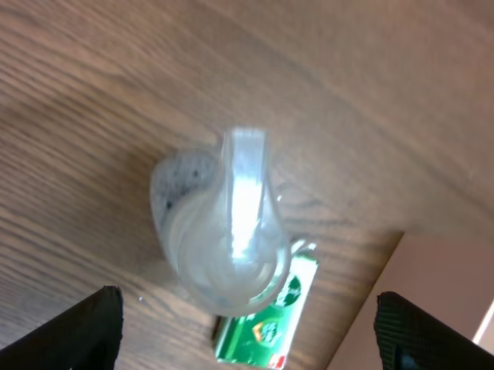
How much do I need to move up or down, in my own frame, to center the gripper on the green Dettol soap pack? Down by 13.6 cm
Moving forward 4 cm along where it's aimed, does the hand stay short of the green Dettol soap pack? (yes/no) Yes
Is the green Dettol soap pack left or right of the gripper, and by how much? Right by 0.2 cm
